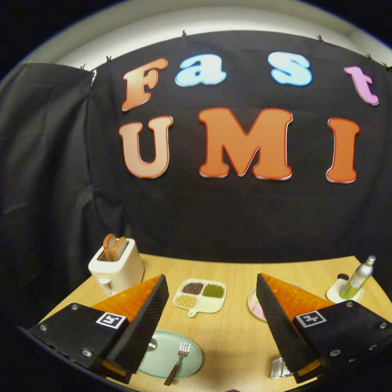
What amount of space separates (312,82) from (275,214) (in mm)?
678

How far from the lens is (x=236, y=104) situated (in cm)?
60.3

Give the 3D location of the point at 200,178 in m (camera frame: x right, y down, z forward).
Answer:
(0.021, -0.083, 0.747)

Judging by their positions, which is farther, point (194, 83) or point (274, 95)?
point (194, 83)

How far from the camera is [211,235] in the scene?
81.7cm

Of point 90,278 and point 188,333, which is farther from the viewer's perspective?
point 90,278

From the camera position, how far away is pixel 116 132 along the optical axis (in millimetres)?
819

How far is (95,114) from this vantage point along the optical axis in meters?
0.798

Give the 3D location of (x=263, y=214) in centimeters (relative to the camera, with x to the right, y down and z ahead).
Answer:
(27.8, 8.8, 70.0)

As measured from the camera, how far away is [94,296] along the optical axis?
1.572 ft

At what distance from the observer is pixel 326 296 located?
14.71 inches

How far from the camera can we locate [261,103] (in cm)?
56.9

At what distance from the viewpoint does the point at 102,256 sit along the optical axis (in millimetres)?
509

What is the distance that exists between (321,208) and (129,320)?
0.772 m

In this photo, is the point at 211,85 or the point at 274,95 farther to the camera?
the point at 211,85

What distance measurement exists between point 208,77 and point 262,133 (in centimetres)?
37.1

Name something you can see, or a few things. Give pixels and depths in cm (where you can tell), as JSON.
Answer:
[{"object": "pink plate", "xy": [255, 306], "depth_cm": 42.2}, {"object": "pale green plate", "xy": [187, 363]}, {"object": "white toaster", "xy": [115, 265], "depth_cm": 45.4}, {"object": "wire cutlery holder", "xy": [280, 368]}, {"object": "spray bottle", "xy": [359, 278]}]

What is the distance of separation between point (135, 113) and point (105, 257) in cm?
73.7
